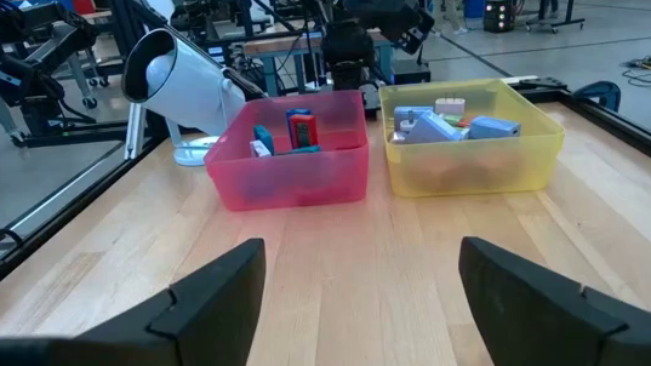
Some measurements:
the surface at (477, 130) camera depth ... 49.1 centimetres
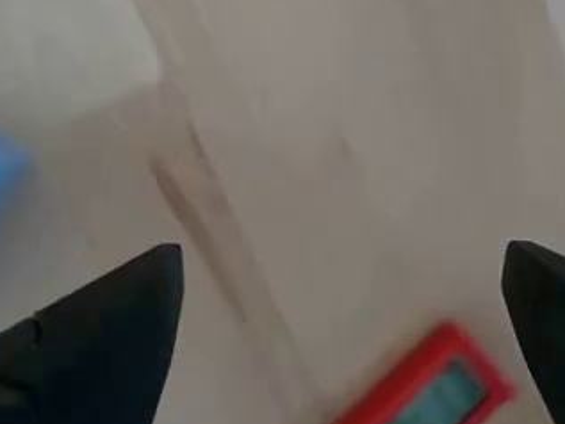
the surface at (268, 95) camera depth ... 19.7 centimetres
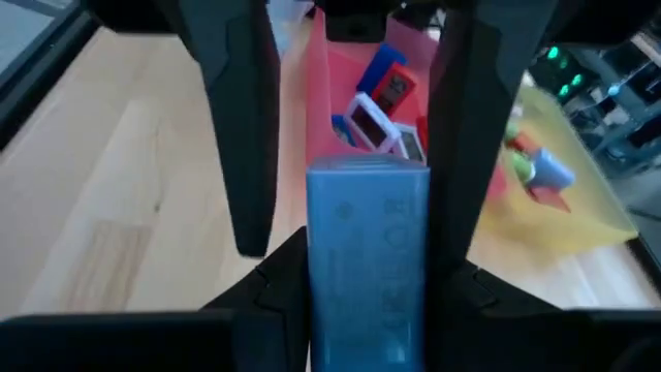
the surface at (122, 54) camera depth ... 29.4 centimetres
